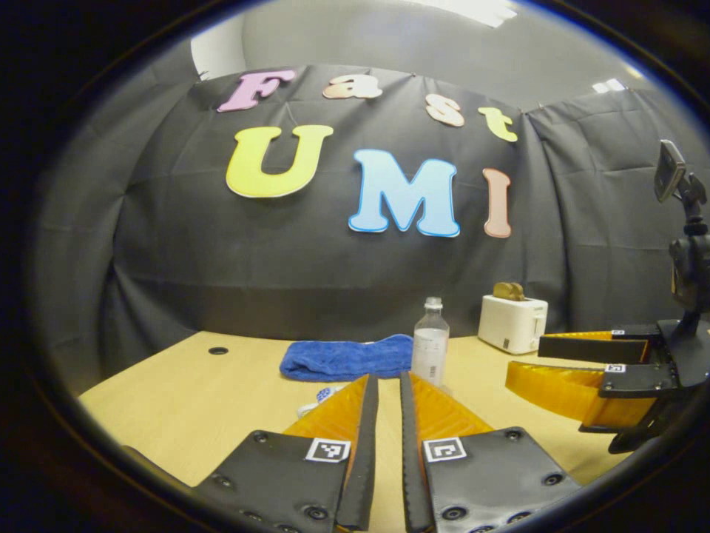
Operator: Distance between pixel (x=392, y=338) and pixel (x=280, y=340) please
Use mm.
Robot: 346 mm
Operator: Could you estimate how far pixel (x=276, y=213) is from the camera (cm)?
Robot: 68.0 cm
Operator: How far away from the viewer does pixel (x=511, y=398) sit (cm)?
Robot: 28.8 cm
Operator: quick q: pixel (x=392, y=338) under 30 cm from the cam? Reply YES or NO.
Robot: NO
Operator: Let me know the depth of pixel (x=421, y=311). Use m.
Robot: 0.725 m
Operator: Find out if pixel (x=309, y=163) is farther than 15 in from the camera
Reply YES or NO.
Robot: YES
